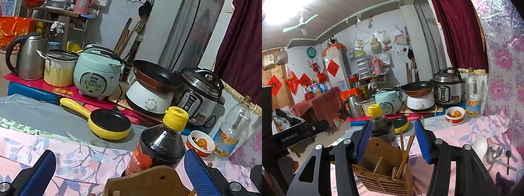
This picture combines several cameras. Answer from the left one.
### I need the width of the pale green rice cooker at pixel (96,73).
8 inches

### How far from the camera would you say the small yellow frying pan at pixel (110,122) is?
23 inches

